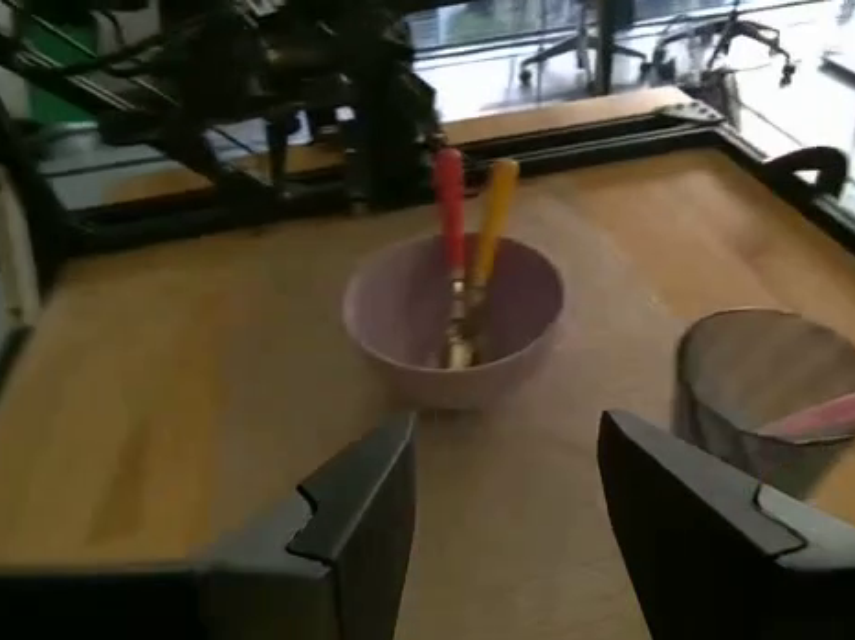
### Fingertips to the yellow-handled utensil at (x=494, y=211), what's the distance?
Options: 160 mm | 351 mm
351 mm

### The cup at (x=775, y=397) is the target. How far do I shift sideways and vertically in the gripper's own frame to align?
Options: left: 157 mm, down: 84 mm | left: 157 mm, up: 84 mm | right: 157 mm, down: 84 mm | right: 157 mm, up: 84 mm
right: 157 mm, down: 84 mm

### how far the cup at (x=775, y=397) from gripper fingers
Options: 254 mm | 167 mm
254 mm

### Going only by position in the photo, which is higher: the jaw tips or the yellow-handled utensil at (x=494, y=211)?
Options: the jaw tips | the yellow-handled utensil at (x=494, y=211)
the yellow-handled utensil at (x=494, y=211)

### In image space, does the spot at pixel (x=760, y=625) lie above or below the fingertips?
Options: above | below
below

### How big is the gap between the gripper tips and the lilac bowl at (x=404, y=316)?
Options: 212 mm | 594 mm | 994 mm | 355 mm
355 mm

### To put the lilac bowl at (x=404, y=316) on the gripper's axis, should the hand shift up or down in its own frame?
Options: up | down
down

